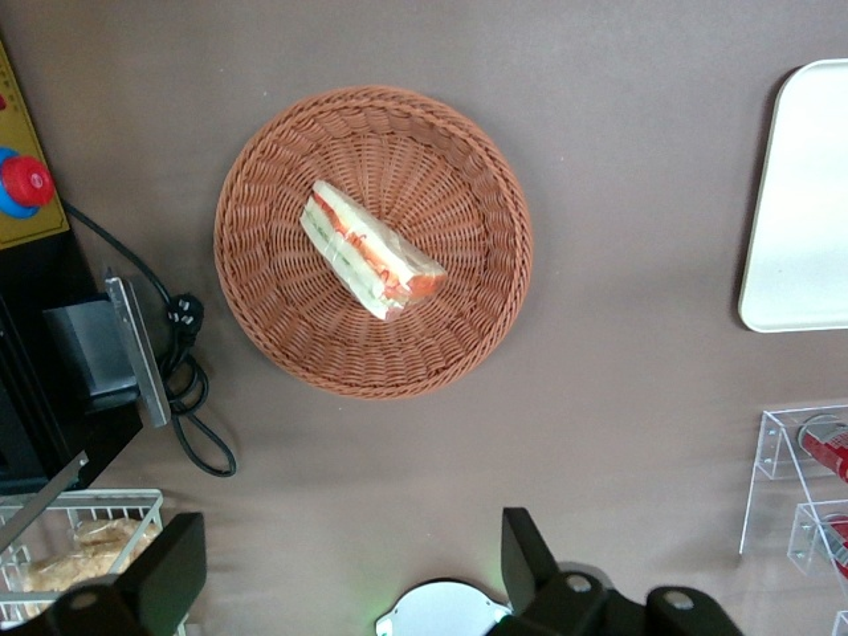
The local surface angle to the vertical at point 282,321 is 44°.
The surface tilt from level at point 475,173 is 47°.
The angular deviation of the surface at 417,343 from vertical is 55°.
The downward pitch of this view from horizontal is 71°.
